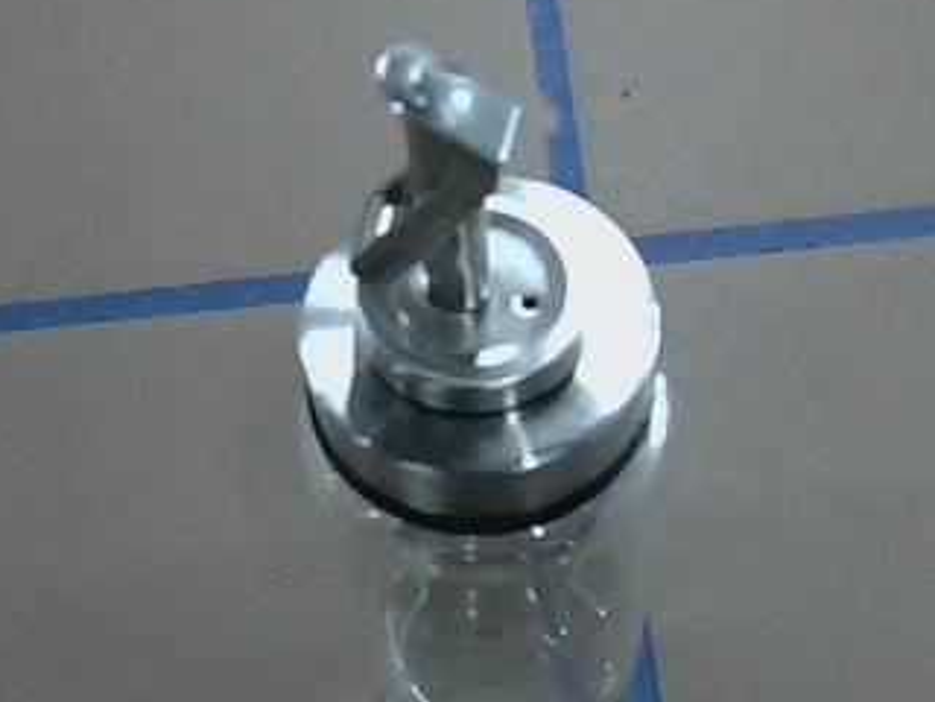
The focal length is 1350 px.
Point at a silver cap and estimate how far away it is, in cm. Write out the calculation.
Position in the image: (480, 334)
Endpoints: (327, 255), (657, 356)
Span in pixels = sqrt((657 - 327)**2 + (356 - 255)**2) = 345 px
Physical span ~ 5.1 cm
Distance from the camera = focal length * physical span / span in pixels = 1350 * 5.1 / 345 = 20.0 cm
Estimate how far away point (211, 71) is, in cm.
43.1
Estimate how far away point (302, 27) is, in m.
0.43
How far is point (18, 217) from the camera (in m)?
0.41
